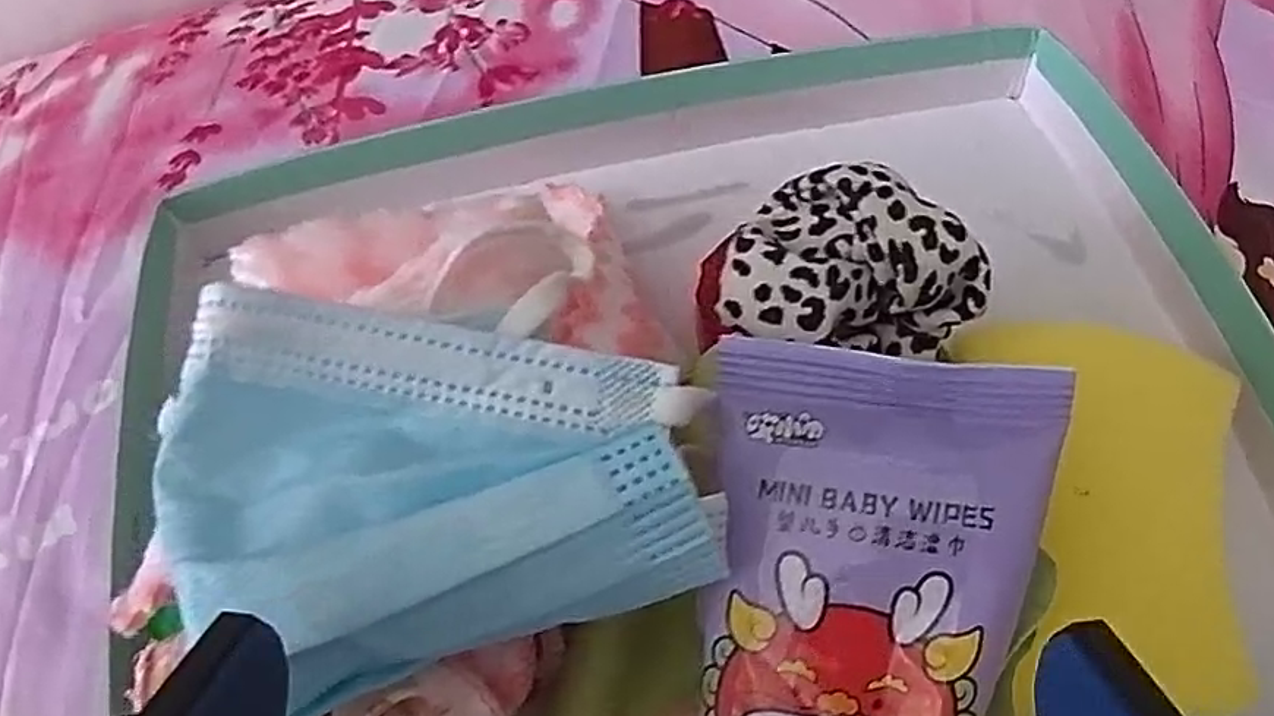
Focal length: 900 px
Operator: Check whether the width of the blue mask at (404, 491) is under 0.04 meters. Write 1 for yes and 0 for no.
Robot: 0
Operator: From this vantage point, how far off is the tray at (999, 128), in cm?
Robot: approx. 28.2 centimeters
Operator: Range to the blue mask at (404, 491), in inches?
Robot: approx. 5.3 inches
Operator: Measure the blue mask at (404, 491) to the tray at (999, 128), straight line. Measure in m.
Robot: approx. 0.236 meters
